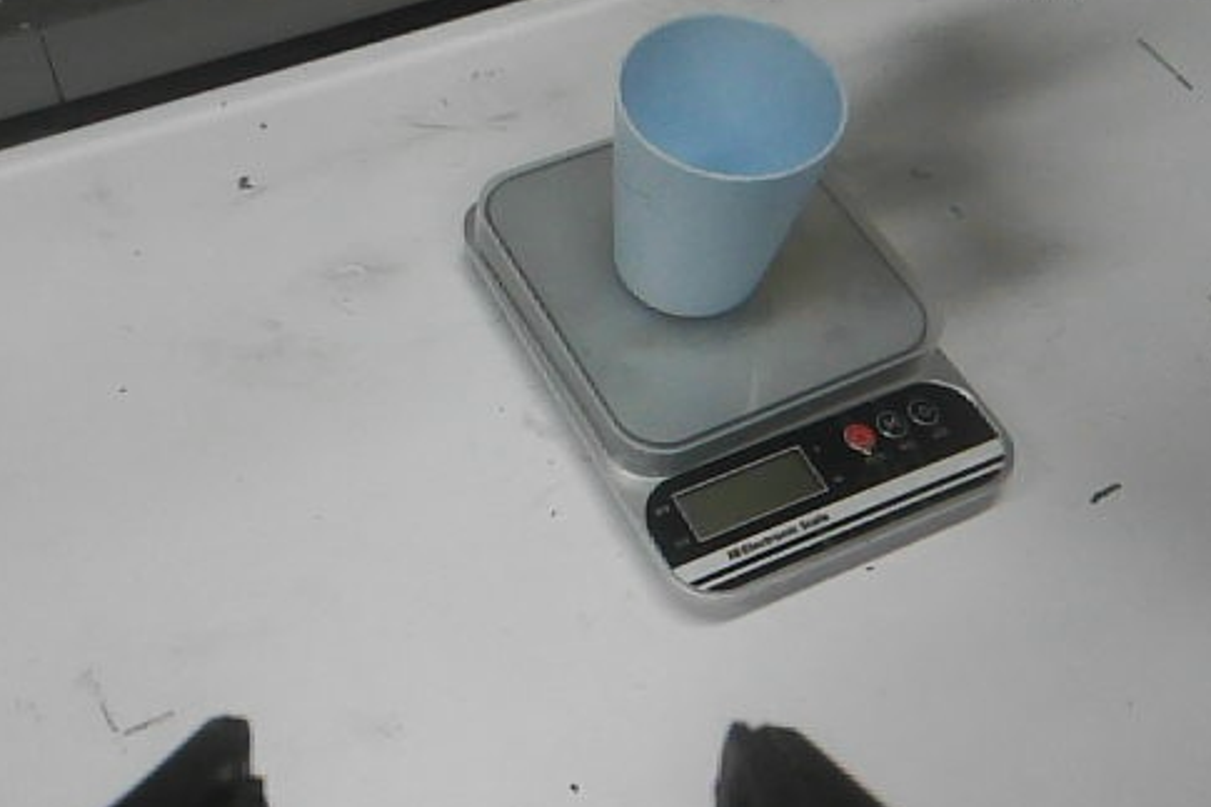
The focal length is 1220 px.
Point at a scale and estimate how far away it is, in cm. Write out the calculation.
Location: (787, 438)
Edges: (583, 436), (889, 252)
Span in the image = sqrt((889 - 583)^2 + (436 - 252)^2) = 357 px
Actual span ≈ 14.4 cm
Depth = focal length * actual span / span in the image = 1220 * 14.4 / 357 = 49.2 cm
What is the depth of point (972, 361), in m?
0.502
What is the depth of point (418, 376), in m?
0.486
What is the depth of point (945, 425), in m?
0.459
